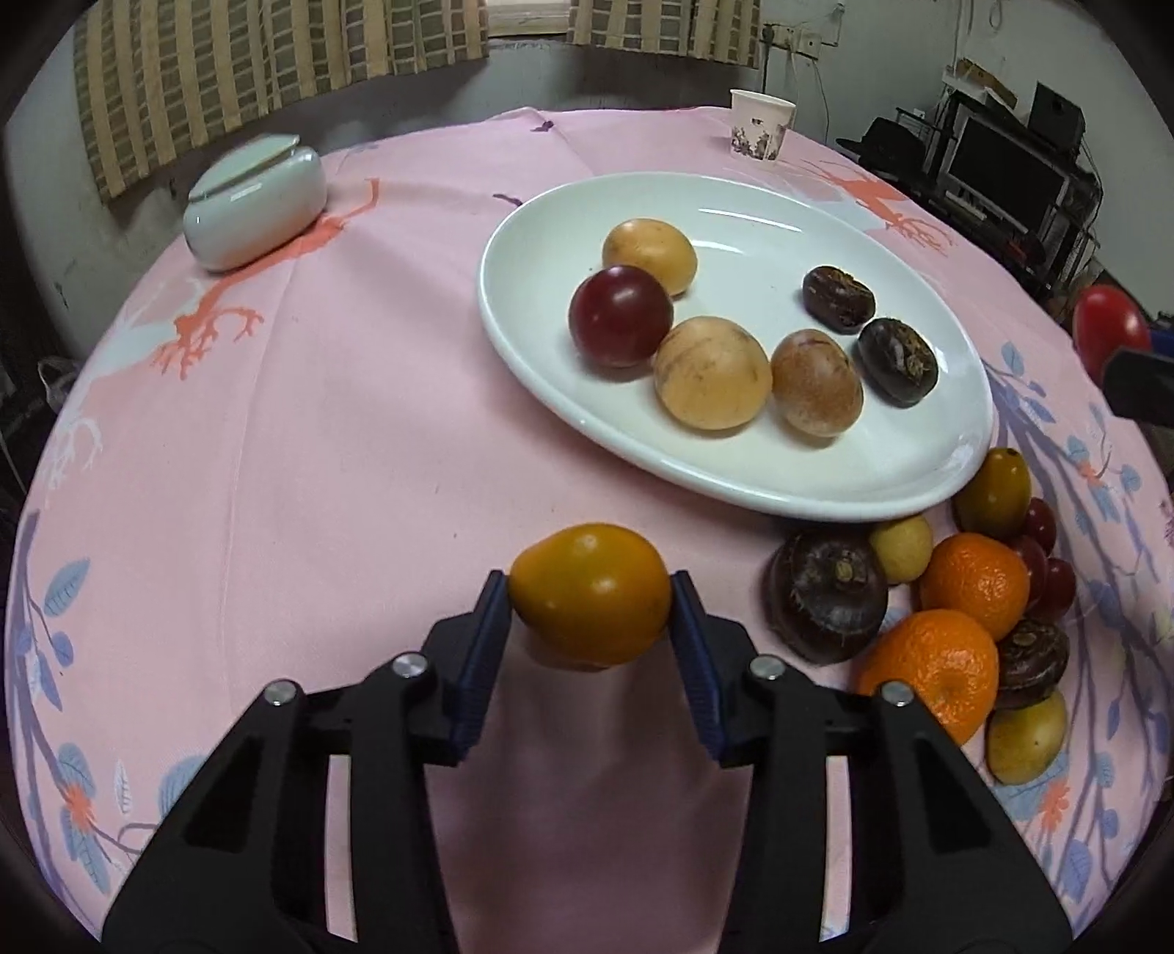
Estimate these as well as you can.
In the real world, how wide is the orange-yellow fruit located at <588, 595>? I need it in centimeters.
3.6

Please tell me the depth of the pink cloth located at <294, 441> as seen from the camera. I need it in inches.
6.2

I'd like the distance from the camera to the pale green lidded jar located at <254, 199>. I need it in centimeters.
22.6

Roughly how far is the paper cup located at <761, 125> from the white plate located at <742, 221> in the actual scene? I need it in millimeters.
232

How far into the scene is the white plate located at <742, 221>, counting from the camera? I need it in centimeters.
25.3

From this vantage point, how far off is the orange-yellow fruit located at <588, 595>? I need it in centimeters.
10.0

